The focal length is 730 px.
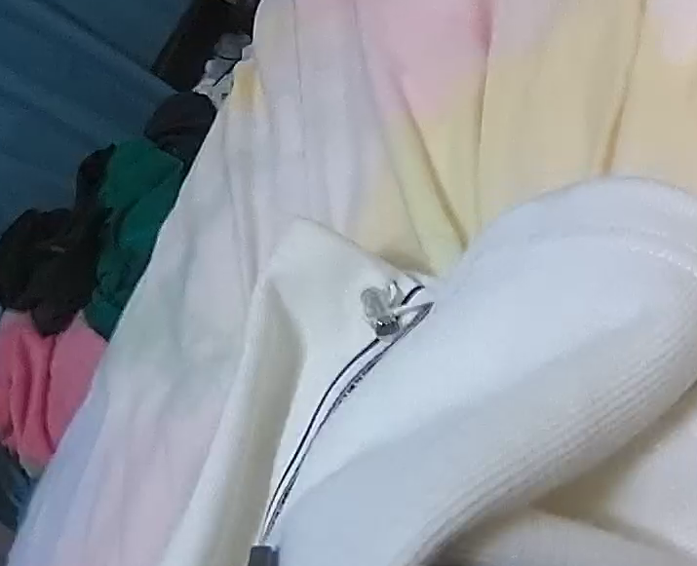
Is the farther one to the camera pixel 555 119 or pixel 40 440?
pixel 40 440

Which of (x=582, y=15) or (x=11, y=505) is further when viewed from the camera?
(x=11, y=505)

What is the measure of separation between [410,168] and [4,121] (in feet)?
4.50

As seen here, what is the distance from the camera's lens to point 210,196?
1.591 ft

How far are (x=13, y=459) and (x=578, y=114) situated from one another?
1372 mm

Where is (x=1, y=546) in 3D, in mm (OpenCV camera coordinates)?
(-703, 516, 1272)

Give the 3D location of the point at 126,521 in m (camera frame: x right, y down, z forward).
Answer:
(-0.124, 0.132, 0.375)

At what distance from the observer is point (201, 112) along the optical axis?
44.70 inches

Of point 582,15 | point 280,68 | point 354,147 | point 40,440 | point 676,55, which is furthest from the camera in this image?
point 40,440

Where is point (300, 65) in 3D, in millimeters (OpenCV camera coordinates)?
(-29, -140, 451)

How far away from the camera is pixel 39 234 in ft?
4.08

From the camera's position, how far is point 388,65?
1.205 feet

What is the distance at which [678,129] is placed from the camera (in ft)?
0.71

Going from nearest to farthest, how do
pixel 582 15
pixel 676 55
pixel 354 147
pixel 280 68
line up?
pixel 676 55, pixel 582 15, pixel 354 147, pixel 280 68

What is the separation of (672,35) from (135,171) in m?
0.96

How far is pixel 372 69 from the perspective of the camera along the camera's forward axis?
0.38 m

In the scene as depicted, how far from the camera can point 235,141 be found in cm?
48.7

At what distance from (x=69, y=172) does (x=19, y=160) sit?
0.12m

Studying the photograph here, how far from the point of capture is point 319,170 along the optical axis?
1.230 ft

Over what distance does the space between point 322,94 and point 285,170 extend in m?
0.05

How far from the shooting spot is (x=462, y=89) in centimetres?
31.6

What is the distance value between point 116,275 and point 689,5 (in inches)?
40.24

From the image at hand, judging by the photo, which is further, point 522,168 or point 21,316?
point 21,316
